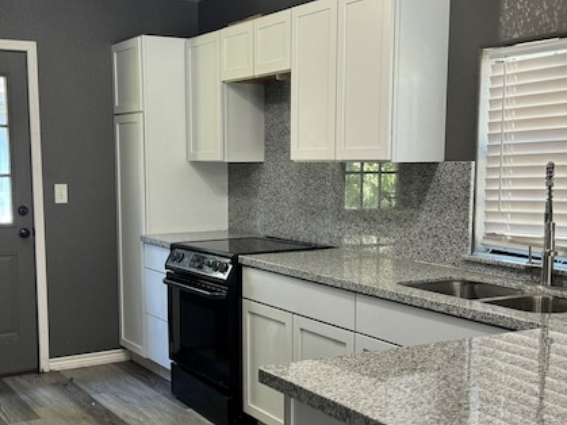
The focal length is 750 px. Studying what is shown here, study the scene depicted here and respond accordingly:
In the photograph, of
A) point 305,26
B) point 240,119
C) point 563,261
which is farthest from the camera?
point 240,119

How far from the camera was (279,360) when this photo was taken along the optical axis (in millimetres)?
3464

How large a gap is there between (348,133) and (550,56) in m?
0.89

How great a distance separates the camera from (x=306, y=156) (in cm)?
368

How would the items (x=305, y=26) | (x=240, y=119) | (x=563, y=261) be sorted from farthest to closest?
(x=240, y=119) > (x=305, y=26) > (x=563, y=261)

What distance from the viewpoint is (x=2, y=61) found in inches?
180

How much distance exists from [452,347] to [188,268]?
232 centimetres

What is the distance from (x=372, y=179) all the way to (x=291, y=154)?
0.42 metres

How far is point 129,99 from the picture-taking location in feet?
15.5

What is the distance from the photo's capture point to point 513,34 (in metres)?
3.05

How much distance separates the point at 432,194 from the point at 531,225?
0.52 m

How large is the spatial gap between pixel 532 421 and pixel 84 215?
401cm

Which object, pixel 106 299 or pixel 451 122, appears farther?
pixel 106 299

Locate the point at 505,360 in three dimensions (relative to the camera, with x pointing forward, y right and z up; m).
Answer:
(1.71, 0.50, -0.34)

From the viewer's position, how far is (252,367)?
366 cm

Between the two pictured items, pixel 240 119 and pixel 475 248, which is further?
pixel 240 119

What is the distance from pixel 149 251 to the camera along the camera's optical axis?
458 centimetres

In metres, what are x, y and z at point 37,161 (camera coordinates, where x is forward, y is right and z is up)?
(4.67, -1.55, 0.32)

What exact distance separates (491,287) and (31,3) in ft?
10.9

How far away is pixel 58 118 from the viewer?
15.6 ft

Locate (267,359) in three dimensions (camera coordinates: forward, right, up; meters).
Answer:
(3.53, -0.08, -0.70)

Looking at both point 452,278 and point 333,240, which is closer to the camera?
point 452,278

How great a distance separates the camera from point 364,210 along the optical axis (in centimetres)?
381
